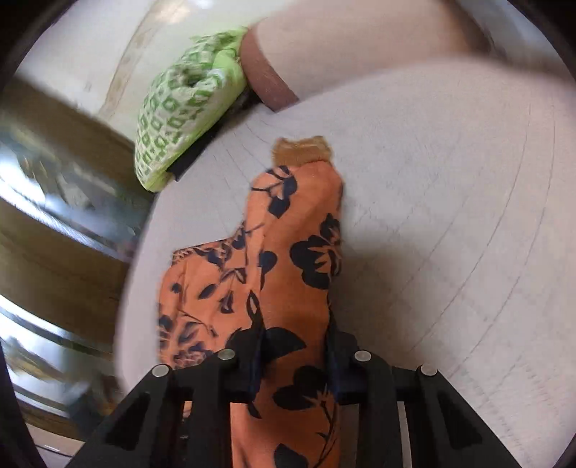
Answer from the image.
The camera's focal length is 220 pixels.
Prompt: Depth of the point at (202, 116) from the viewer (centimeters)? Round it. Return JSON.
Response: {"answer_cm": 41}

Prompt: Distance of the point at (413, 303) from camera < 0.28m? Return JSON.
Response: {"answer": true}

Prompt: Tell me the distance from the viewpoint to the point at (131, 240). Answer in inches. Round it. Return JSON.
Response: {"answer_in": 35}

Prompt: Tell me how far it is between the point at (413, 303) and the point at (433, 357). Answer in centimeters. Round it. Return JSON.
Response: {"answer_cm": 4}

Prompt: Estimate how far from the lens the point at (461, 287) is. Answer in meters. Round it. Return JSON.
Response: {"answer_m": 0.11}

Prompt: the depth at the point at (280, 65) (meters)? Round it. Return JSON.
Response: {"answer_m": 0.33}

